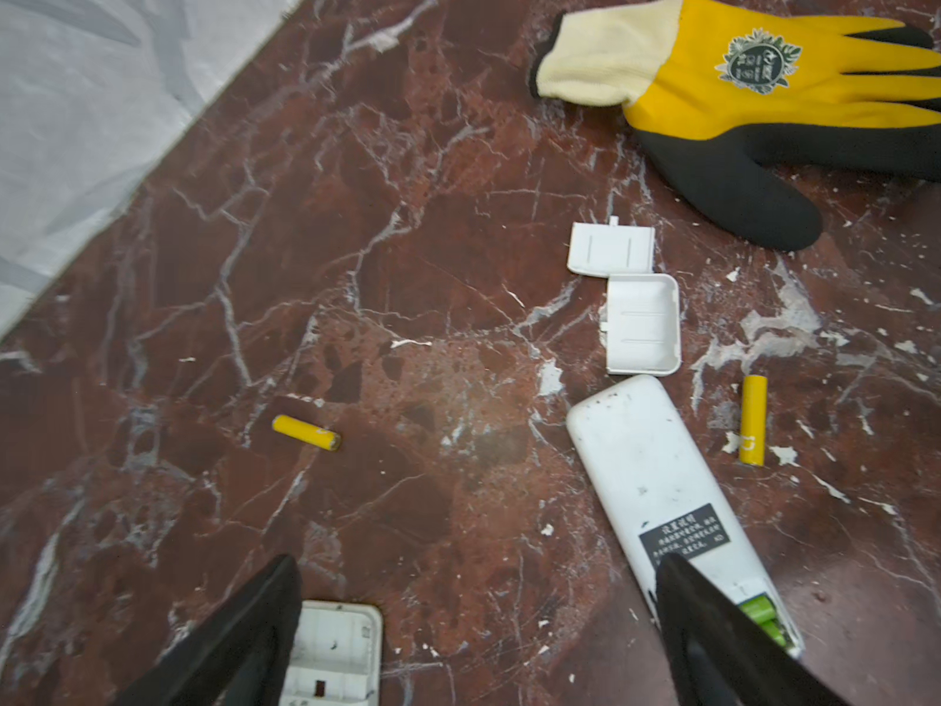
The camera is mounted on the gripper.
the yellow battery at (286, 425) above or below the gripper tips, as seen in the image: Above.
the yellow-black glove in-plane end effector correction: Right: 15.0 cm, up: 11.1 cm.
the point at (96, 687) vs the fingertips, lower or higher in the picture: Lower.
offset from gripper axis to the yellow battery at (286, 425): Left: 11.9 cm, down: 6.3 cm.
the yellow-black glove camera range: 22.2 cm.
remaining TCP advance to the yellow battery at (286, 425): 14.4 cm.
